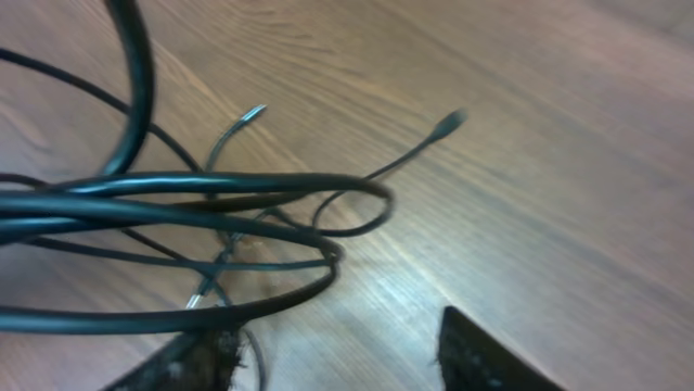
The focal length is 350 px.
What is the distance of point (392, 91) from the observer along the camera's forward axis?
0.37 metres

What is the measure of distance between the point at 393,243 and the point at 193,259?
0.18m

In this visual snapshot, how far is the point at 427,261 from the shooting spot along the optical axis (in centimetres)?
31.0

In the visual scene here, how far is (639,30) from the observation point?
0.39 meters

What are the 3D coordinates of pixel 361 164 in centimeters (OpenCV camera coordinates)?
(1.7, -2.9, 34.7)

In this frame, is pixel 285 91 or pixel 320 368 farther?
pixel 285 91

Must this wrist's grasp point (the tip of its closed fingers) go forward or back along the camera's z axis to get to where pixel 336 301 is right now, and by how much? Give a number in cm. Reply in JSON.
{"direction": "forward", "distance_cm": 20.8}

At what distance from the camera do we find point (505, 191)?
0.33 meters

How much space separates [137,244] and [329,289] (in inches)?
7.37

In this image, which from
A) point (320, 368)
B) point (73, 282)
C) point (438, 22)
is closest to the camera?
point (320, 368)

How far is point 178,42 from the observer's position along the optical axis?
0.41m

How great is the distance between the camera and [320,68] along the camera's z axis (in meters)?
0.39

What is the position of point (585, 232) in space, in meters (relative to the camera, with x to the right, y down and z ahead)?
(0.215, 0.035, 0.311)

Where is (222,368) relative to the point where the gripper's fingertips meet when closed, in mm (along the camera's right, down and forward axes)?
(-27, 5, -16)

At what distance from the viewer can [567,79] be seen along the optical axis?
368 millimetres

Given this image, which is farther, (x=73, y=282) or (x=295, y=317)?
(x=73, y=282)

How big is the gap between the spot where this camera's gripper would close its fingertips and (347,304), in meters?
0.21

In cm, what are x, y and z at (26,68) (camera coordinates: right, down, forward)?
(-37.7, -14.8, 41.3)

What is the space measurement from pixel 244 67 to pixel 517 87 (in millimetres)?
298

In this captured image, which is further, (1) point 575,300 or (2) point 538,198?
(2) point 538,198

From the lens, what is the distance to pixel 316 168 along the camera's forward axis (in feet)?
1.14

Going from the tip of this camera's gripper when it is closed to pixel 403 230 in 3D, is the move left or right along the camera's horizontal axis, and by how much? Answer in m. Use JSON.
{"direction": "right", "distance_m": 0.055}

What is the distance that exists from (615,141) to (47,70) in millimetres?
628

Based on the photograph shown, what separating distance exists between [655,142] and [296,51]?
1.244ft

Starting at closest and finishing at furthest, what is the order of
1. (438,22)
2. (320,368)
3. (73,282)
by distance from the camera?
(320,368), (73,282), (438,22)

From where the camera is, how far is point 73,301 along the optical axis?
1.031 ft

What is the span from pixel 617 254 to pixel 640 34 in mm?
258
